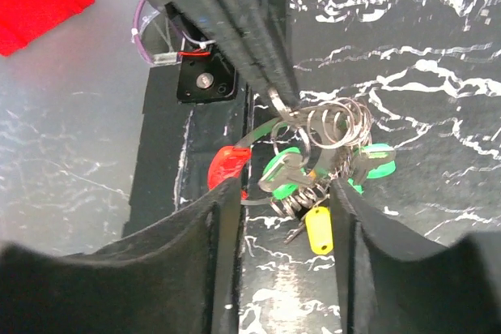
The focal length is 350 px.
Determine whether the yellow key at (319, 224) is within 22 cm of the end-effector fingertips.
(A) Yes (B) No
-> A
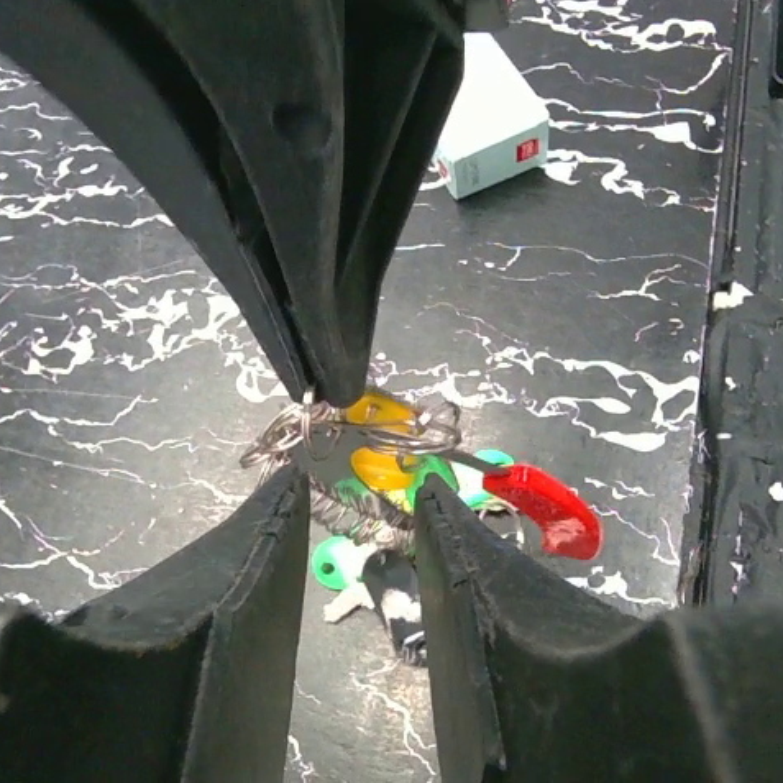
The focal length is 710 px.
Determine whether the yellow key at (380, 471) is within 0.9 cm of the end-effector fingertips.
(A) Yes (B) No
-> B
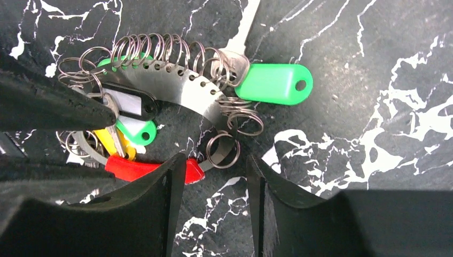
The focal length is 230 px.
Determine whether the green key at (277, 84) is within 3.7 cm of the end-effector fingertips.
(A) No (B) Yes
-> A
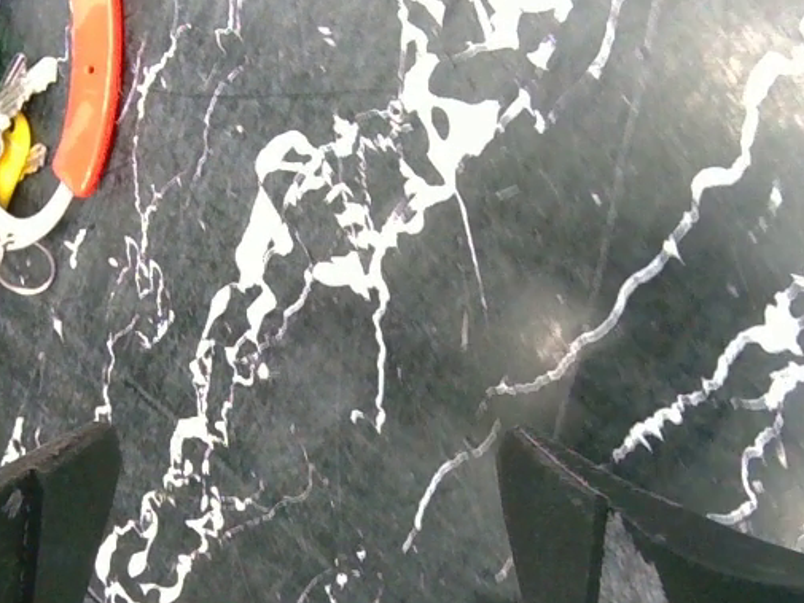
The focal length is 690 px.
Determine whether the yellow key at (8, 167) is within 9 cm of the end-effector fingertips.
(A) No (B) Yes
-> A
